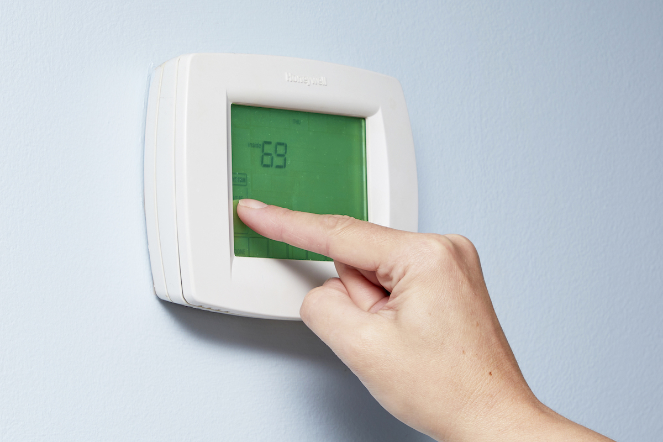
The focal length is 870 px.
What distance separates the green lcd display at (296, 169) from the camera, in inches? About 15.7 in from the camera.
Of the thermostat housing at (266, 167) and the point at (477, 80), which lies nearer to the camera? the thermostat housing at (266, 167)
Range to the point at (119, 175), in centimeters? The camera is 37.9 cm from the point at (119, 175).
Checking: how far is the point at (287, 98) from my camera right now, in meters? Somewhere near 0.389 m.
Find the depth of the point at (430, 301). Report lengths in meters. That's 0.352 m.
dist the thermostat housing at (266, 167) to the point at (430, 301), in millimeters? About 98 mm apart.
